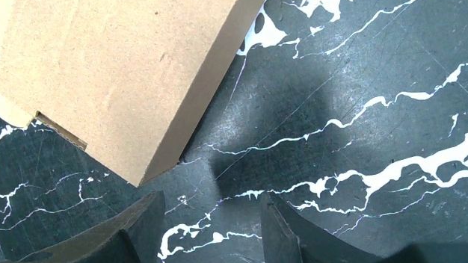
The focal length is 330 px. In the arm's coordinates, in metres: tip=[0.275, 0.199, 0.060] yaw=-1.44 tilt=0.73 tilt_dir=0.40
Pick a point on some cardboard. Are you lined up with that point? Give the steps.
Cardboard: at (102, 52)
Going straight down, the gripper lands at: (230, 177)
Gap right in the image ~ -0.045 m
Gap up in the image ~ 0.064 m
Image right, in the arm's axes = (cos(yaw), sin(yaw)) = (cos(-1.44), sin(-1.44)) = (0.130, -0.991)
Image up, in the arm's axes = (-sin(yaw), cos(yaw)) = (0.991, 0.130)
Move = gap right * image right + gap up * image up = -0.045 * (0.130, -0.991) + 0.064 * (0.991, 0.130) = (0.058, 0.053) m
Target = tip + move = (0.275, 0.199) + (0.058, 0.053) = (0.333, 0.252) m
Distance to move = sqrt(0.058**2 + 0.053**2) = 0.079 m
Lined up (within 0.02 m)? 0.079 >= 0.02, so no
